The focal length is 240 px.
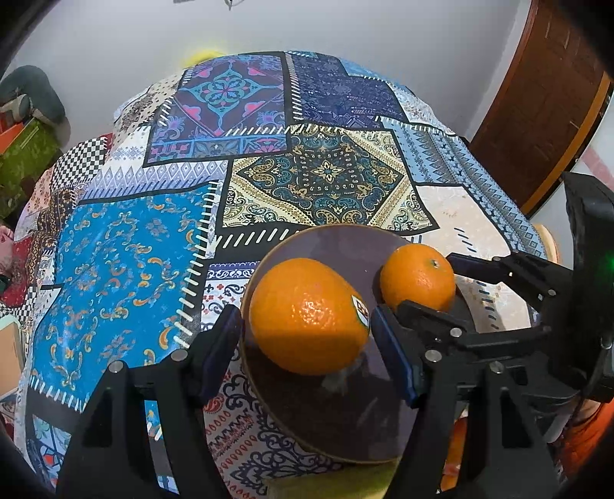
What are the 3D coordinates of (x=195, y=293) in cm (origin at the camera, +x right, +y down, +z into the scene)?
(-8.5, 3.4, 16.0)

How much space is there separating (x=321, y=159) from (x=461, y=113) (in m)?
2.024

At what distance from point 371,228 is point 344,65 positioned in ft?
1.431

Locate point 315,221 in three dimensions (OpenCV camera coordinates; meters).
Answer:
(0.007, -0.025, 0.229)

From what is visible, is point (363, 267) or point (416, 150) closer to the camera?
point (363, 267)

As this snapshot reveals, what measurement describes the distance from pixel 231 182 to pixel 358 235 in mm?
151

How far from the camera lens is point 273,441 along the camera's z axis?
0.370 feet

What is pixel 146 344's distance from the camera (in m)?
0.128

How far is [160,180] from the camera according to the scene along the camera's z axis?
0.246 meters

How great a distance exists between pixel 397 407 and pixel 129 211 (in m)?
0.340

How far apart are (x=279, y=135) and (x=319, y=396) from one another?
30.2 centimetres

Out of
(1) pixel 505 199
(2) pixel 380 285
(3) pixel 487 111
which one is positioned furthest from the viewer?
(3) pixel 487 111

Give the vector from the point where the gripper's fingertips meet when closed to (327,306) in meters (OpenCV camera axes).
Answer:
(0.009, -0.008, -0.027)

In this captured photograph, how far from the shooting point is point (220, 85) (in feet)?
0.984

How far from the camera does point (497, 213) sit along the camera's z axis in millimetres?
253

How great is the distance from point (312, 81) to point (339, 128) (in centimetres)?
13.9

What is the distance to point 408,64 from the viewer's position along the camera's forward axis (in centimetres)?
104.2

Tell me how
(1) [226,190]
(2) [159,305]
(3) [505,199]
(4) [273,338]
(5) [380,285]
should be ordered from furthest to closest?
(3) [505,199] > (1) [226,190] > (5) [380,285] > (2) [159,305] > (4) [273,338]

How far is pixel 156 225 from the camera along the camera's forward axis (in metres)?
0.210

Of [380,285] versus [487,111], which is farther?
[487,111]

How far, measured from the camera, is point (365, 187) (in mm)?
261

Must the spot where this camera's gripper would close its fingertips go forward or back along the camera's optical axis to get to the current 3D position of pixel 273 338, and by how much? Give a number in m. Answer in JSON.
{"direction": "back", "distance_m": 0.027}

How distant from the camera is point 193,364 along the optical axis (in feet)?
0.230

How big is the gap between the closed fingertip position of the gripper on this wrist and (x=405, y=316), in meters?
0.067

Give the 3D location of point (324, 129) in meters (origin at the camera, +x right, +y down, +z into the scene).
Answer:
(0.023, -0.165, 0.302)

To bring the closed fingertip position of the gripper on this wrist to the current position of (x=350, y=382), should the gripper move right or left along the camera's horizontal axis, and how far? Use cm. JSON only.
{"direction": "right", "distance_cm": 2.8}

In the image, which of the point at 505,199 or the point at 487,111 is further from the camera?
the point at 487,111
